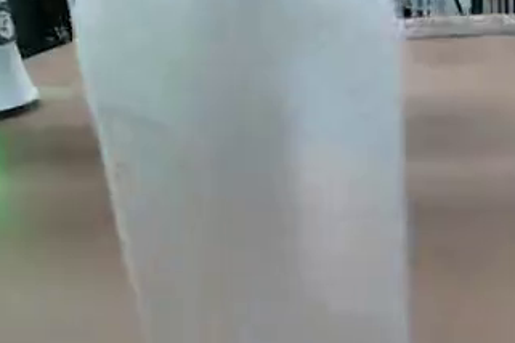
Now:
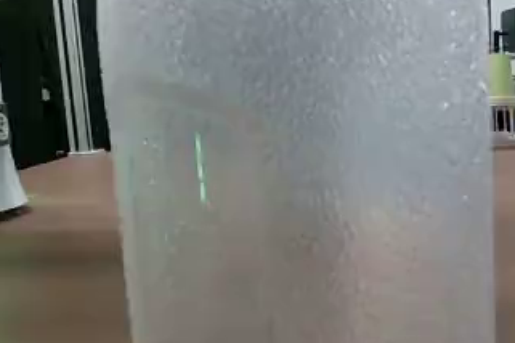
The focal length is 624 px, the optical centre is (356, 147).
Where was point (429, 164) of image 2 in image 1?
[345, 162]
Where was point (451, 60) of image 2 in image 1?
[363, 81]
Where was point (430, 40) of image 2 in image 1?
[343, 70]
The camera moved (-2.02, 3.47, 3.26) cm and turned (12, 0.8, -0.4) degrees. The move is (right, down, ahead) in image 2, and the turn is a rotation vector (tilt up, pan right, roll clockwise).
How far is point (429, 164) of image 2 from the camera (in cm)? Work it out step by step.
In image 1: (345, 162)
Lens distortion: small
Corrected for the turn = (345, 162) rotated by (-12, -0.8, 0.4) degrees = (335, 295)
Shift in y = 295 - 164 = 131 px
Pixels from centre = 295 - 147 = 148 px
Depth = (focal length * move down - pixels from centre * move ahead) / shift = (624 * 3.47 - 148 * 3.26) / 131 = (2165.28 - 482.48) / 131 = 1682.8 / 131 = 12.8 cm
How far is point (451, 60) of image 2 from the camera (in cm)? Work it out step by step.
In image 1: (363, 81)
Lens distortion: small
Corrected for the turn = (363, 81) rotated by (-12, -0.8, 0.4) degrees = (354, 212)
Shift in y = 212 - 60 = 152 px
Pixels from centre = 212 - 147 = 65 px
Depth = (focal length * move down - pixels from centre * move ahead) / shift = (624 * 3.47 - 65 * 3.26) / 152 = (2165.28 - 211.9) / 152 = 1953.38 / 152 = 12.9 cm
